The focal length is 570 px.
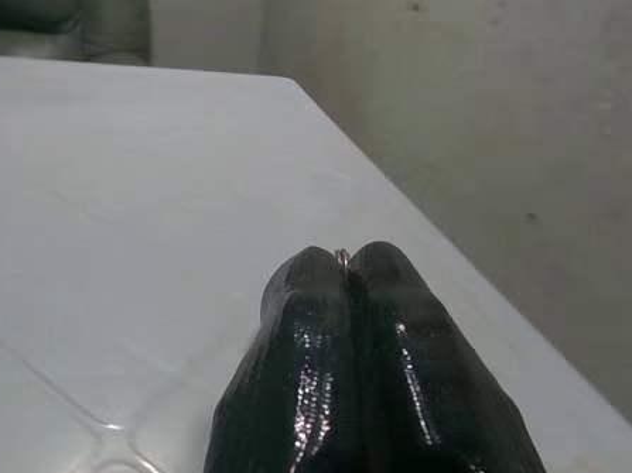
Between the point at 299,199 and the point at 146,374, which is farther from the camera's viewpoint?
the point at 299,199

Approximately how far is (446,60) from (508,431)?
0.865m

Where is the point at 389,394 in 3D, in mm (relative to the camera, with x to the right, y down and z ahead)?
(8, 18, 66)

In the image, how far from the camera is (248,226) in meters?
0.409

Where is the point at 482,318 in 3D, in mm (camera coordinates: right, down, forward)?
(97, 48, 346)

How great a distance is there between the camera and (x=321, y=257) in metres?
0.099

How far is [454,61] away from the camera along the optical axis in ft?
2.793

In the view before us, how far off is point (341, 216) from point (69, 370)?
0.814 ft

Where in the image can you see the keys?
(340, 253)

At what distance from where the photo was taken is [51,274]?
314 mm

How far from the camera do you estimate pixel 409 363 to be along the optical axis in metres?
0.068

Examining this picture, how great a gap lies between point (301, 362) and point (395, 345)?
0.040 feet

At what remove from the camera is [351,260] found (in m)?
0.102

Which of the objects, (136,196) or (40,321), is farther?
(136,196)

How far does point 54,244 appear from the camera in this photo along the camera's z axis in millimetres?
342

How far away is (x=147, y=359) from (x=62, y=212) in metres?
0.165

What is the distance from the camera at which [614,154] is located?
1.926 ft

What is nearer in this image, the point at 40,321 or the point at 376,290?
the point at 376,290
